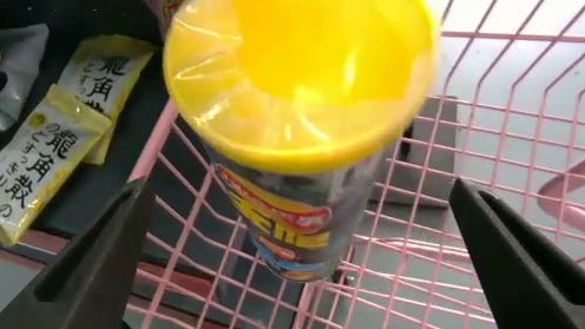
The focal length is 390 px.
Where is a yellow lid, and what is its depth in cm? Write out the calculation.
Position in the image: (300, 66)
Edges: (166, 82), (429, 82)
Span in the image = 429 − 166 = 263 px
Actual span ≈ 6.5 cm
Depth = focal length × actual span ÷ span in the image = 390 × 6.5 ÷ 263 = 9.6 cm
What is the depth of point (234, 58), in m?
0.096
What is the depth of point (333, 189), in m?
0.110
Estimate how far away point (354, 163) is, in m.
0.097
